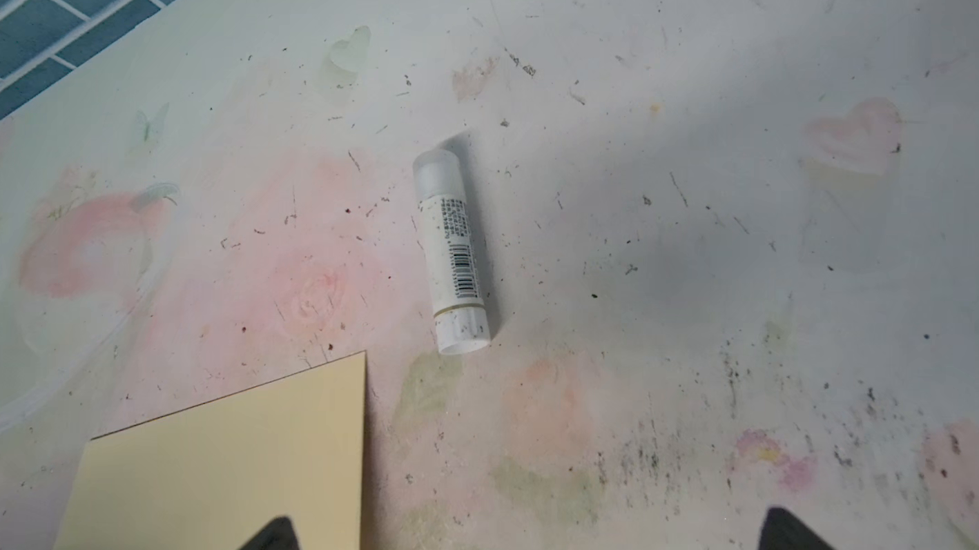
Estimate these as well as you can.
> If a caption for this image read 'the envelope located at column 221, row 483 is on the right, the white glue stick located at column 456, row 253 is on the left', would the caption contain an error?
yes
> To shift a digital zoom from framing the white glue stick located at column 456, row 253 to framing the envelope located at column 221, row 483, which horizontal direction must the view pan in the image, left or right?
left
